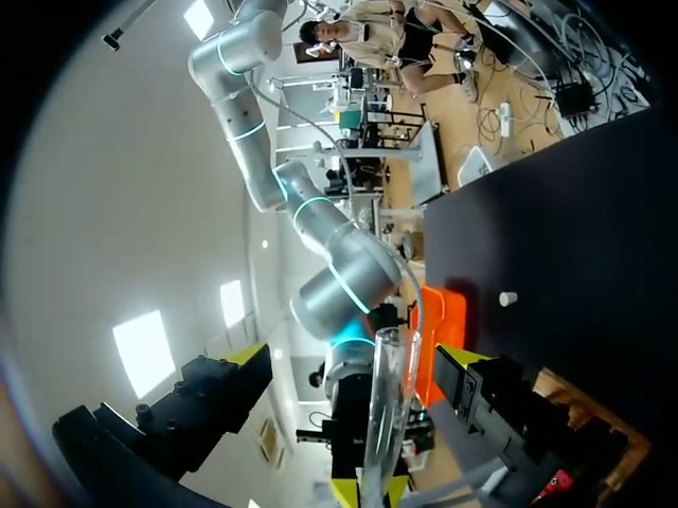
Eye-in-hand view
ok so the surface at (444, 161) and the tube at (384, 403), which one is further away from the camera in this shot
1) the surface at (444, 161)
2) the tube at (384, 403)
1)
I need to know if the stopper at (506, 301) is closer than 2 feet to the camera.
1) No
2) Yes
2)
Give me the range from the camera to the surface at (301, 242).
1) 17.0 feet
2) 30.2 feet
1)
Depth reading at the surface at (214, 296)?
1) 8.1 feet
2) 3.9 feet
1)
